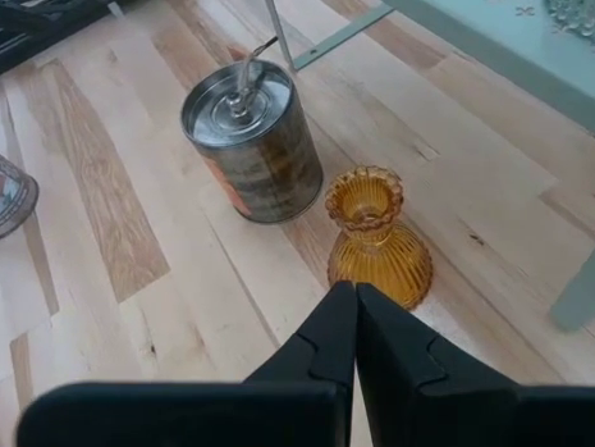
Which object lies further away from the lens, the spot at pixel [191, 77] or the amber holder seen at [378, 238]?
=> The spot at pixel [191, 77]
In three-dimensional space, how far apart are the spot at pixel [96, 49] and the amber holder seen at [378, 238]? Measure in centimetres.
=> 46.8 centimetres
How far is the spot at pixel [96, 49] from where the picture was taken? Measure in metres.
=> 0.512 metres
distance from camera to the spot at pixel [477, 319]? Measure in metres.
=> 0.244 metres
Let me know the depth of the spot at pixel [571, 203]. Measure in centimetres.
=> 26.5 centimetres
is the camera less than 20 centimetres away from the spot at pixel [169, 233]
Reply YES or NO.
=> NO
